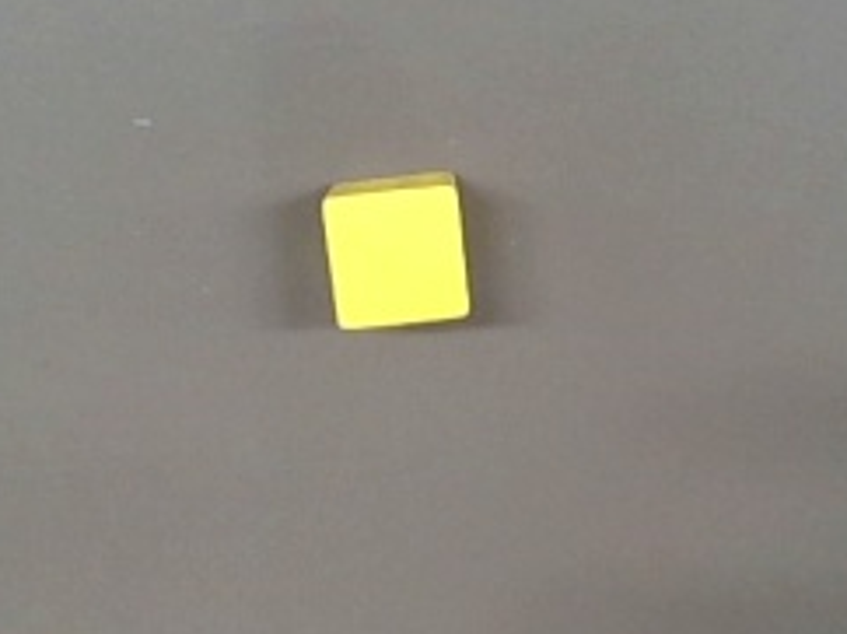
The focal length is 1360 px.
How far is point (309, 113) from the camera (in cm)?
52.8
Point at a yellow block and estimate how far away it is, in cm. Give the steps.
Location: (400, 257)
Edge pixels: (390, 175), (403, 325)
Span in pixels = sqrt((403 - 390)^2 + (325 - 175)^2) = 151 px
Physical span: about 5.6 cm
Distance = focal length * physical span / span in pixels = 1360 * 5.6 / 151 = 50.4 cm
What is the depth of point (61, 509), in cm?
58.3
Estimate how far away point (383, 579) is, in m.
0.588
